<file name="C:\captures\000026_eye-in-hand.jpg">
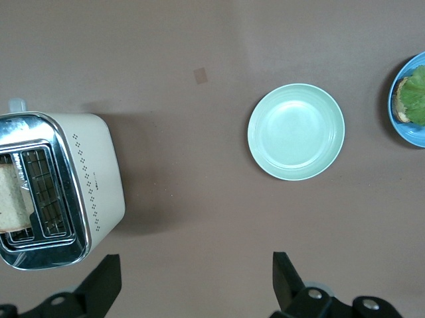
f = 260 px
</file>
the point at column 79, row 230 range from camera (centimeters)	40.3
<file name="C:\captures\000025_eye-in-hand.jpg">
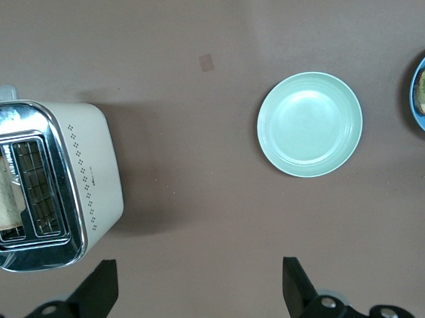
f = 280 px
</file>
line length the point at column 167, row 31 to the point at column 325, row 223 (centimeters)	49.8
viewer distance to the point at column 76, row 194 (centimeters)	40.3
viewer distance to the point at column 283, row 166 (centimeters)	54.6
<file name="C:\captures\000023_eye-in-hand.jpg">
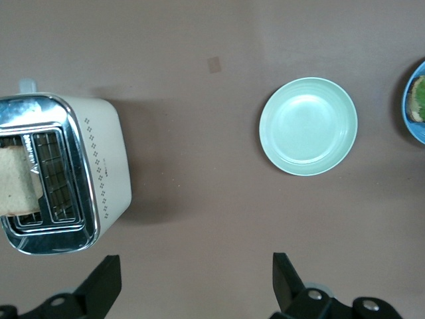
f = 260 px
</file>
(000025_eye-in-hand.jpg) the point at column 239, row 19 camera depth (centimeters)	51.4
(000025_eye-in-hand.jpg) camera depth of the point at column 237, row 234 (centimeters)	59.2
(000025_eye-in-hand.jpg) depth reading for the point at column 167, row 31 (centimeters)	52.3
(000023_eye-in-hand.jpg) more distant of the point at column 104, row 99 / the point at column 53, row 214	point at column 104, row 99
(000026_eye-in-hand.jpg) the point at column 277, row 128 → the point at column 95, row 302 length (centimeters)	48.2
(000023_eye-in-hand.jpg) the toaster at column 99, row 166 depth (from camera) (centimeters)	41.8
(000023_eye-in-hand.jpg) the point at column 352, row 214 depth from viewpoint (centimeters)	58.1
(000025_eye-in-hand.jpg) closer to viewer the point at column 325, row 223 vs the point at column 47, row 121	point at column 47, row 121
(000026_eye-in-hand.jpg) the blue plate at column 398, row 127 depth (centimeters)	52.9
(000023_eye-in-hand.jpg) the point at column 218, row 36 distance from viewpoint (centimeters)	50.8
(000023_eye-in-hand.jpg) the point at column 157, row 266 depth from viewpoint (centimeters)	61.4
